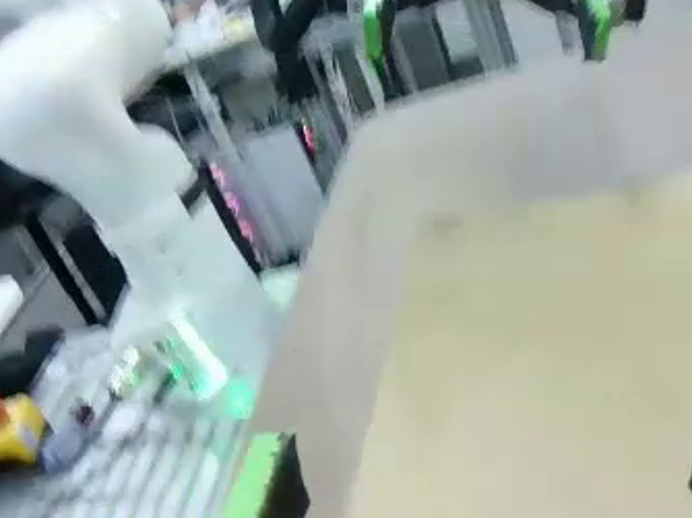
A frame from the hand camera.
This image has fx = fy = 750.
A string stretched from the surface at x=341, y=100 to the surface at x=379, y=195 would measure 162.9 centimeters.
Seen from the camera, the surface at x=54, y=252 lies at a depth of 221.8 centimeters.
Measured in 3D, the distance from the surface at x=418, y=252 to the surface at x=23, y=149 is 37.5 centimeters.
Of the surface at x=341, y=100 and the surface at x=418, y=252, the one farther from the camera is the surface at x=341, y=100.
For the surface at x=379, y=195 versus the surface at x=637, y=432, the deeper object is the surface at x=379, y=195.
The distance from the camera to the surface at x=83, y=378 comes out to 88.4 centimeters.
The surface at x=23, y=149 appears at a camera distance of 56.9 centimeters.
